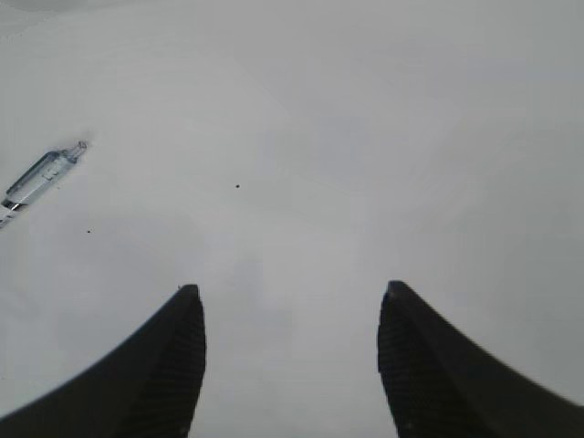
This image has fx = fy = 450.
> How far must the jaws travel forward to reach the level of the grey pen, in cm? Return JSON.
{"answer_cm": 16.7}
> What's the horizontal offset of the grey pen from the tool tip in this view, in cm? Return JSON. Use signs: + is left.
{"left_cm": 14.1}
